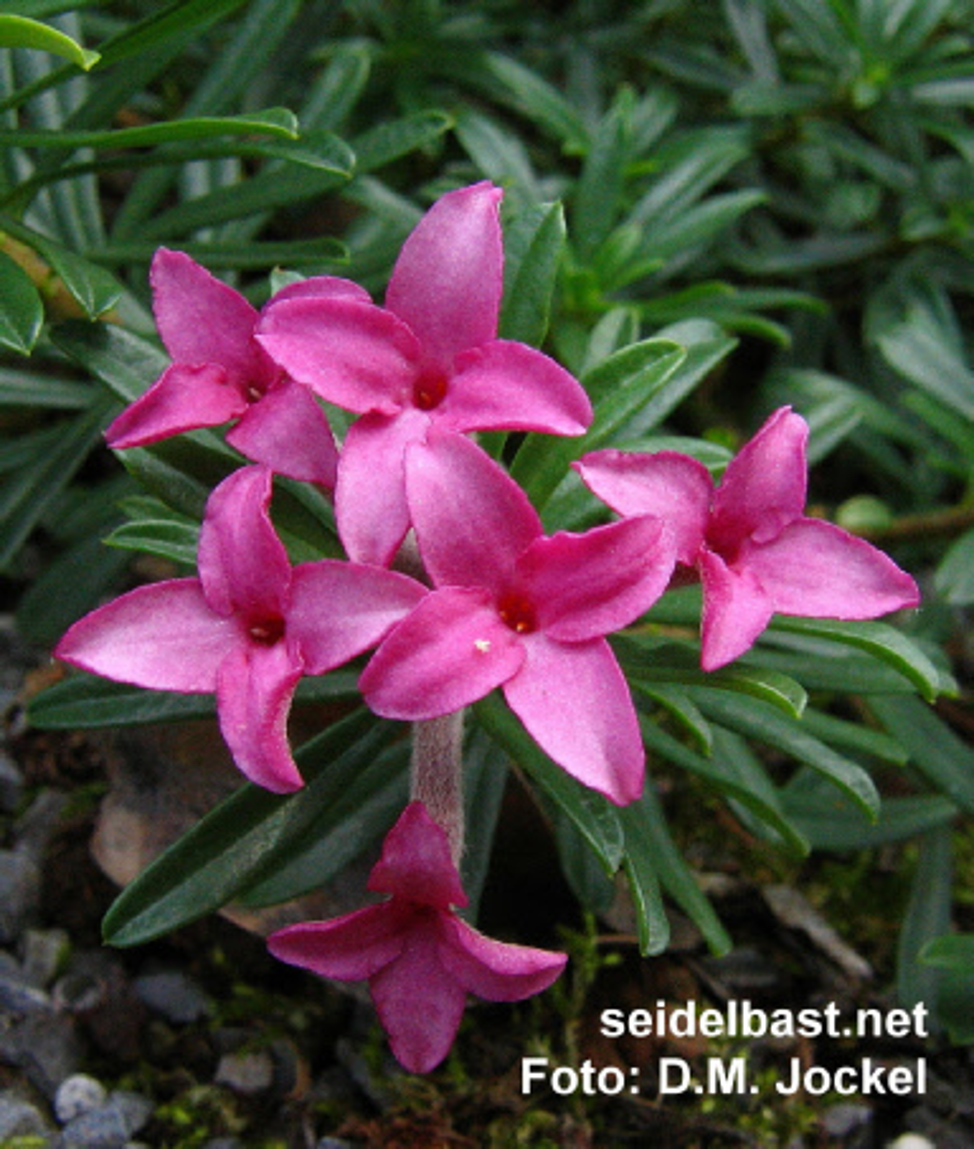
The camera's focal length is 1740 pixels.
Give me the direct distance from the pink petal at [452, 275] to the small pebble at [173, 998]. Approximately 0.064 m.
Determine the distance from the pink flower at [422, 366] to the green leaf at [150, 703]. Approximately 0.031 m.
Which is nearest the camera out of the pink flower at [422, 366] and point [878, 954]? The pink flower at [422, 366].
